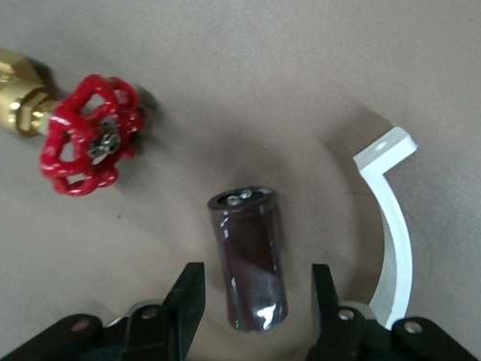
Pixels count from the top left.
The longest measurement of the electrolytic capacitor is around 65 millimetres.
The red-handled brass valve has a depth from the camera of 132 millimetres.
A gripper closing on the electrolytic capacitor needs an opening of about 26 millimetres.
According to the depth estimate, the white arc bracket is 156 millimetres from the camera.
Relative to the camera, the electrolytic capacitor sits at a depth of 160 millimetres.
